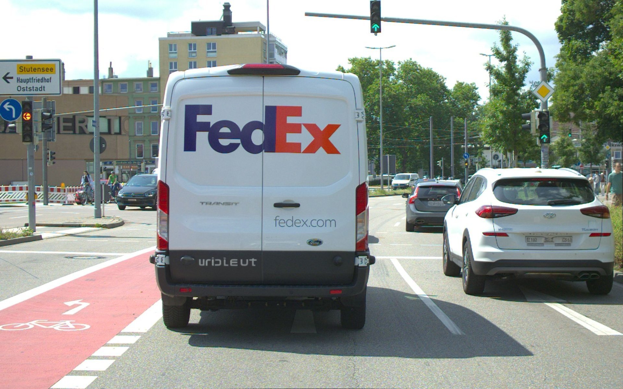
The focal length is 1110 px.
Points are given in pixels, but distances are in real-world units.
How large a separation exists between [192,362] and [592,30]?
196 ft

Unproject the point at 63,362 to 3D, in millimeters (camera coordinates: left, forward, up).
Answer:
(2004, 9069, -1393)

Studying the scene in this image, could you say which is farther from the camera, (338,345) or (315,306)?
(315,306)

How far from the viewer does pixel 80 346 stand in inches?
389

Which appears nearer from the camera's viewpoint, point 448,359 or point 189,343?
point 448,359

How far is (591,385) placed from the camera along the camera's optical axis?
27.2ft

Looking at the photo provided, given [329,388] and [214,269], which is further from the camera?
[214,269]

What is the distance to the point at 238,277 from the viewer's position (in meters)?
9.85

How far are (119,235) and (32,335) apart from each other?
57.7 ft

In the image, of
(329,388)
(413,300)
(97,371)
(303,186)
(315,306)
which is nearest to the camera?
(329,388)

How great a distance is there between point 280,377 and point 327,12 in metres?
20.6

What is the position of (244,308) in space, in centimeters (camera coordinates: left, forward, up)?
(63, 1083, -114)

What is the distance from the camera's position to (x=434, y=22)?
27973mm

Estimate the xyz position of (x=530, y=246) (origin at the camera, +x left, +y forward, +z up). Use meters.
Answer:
(-2.66, 13.35, -0.67)

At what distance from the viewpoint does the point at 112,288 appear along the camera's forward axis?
1488cm

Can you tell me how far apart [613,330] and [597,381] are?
287cm

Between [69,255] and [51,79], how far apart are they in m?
9.54

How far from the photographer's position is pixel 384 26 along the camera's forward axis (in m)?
27.9

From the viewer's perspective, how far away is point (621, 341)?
34.4ft

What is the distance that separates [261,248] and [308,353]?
1.00 metres

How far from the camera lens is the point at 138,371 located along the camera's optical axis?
8728 mm

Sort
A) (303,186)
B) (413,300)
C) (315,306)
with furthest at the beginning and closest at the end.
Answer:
(413,300)
(315,306)
(303,186)

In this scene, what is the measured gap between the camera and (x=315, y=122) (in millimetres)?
9883
